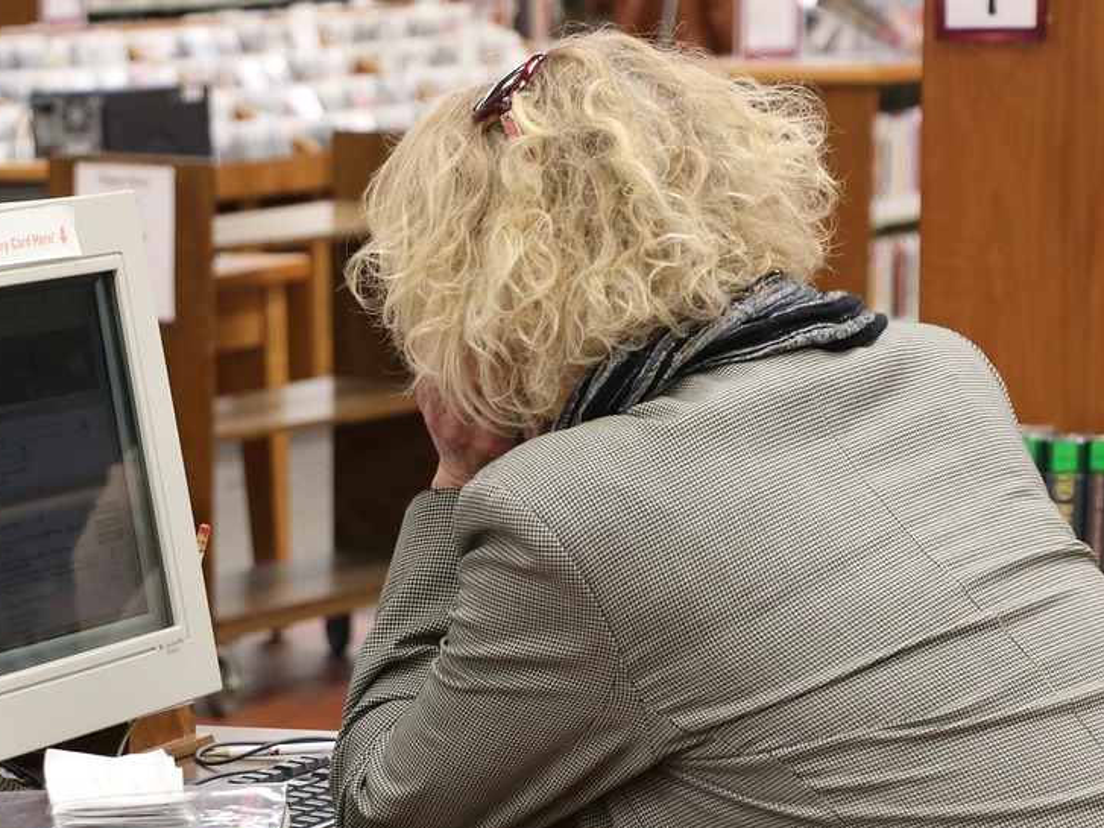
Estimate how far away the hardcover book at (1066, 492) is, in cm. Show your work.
Opposite edges: (1077, 436), (1074, 534)
True span ≈ 11.4 cm
Apparent span = √((1077 - 1074)² + (534 - 436)²) = 98 px
Focal length ≈ 4950 px
Distance from the camera = focal length · true span / apparent span = 4950 · 11.4 / 98 = 575.8 cm
